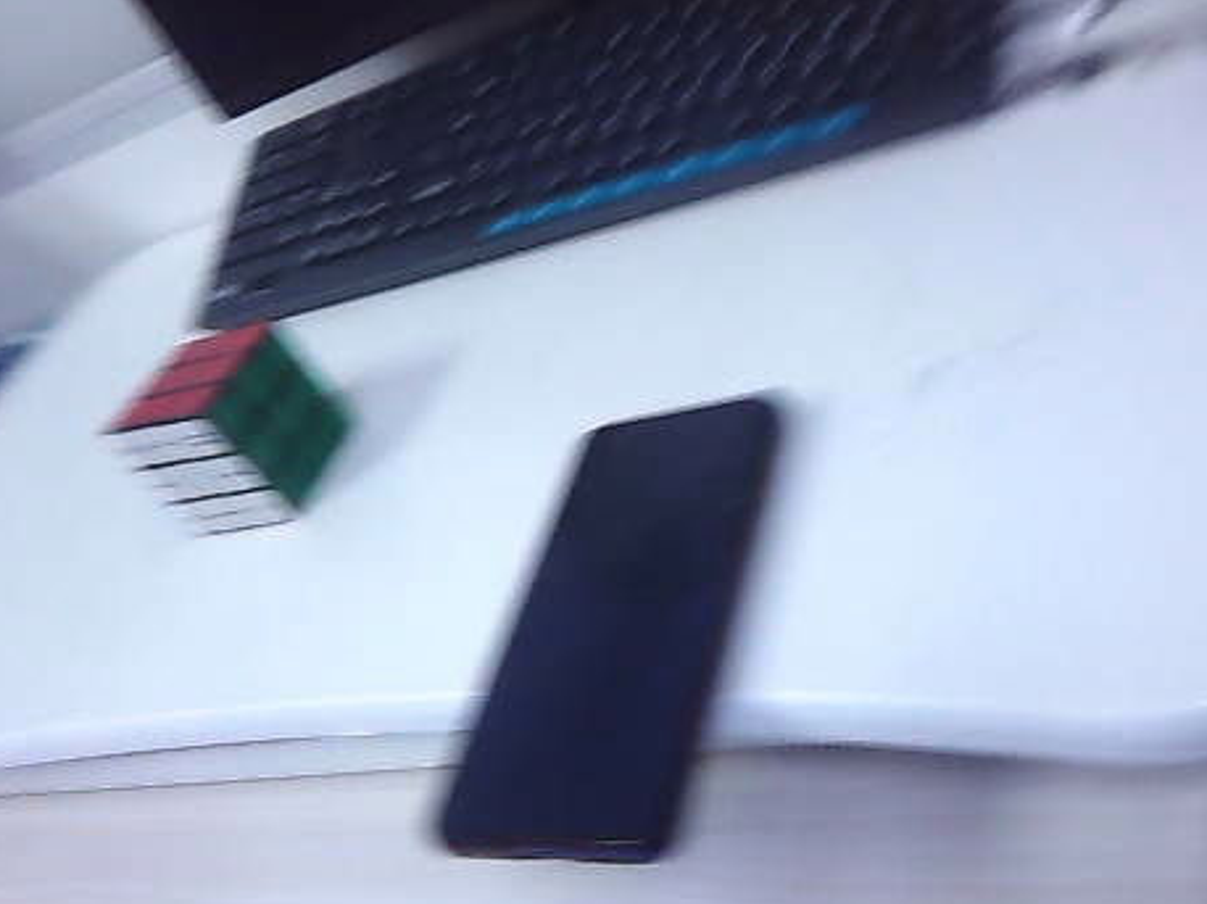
Compared to the cube near x=235, y=425, is the phone more to the left or to the right in this photo?

right

width of the cube near x=235, y=425 less than 1 inch? Reply YES or NO.

NO

Direction in the image for moving the cube near x=235, y=425 to the phone? Answer up or down.

down

